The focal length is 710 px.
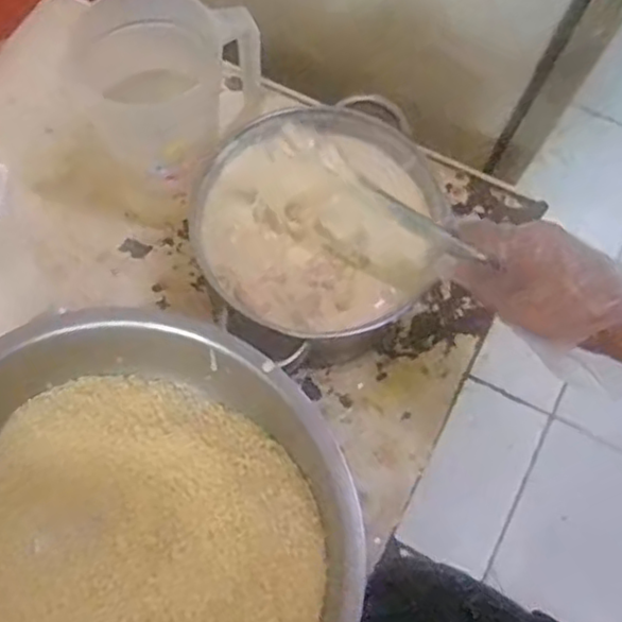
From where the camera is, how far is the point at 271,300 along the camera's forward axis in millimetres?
654

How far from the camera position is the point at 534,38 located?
75.8 centimetres

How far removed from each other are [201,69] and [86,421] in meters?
0.348

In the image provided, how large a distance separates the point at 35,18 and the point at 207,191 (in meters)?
0.370

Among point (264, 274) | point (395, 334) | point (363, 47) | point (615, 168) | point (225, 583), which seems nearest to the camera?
point (225, 583)

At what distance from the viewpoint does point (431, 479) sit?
1566mm

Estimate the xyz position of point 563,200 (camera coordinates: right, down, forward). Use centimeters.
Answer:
(64.3, -28.7, 196.4)

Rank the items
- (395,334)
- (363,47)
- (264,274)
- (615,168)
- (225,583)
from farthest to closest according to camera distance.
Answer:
(615,168), (363,47), (395,334), (264,274), (225,583)

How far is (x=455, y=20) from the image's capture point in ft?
2.595

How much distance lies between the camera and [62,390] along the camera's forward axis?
0.654 meters

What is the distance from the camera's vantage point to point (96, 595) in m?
0.615

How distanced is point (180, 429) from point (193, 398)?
3.3 centimetres

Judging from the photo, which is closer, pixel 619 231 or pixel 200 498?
pixel 200 498

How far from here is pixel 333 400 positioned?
28.75 inches

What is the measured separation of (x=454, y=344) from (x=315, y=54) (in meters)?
0.415

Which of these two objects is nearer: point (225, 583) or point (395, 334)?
point (225, 583)

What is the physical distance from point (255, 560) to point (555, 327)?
0.304m

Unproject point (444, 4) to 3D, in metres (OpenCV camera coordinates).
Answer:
(0.136, -0.323, 0.783)

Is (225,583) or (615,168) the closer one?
(225,583)

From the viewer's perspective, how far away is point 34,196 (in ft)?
2.596

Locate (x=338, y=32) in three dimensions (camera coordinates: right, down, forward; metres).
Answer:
(0.029, -0.335, 0.875)

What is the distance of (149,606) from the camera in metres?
0.603

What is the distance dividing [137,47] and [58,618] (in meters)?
0.521
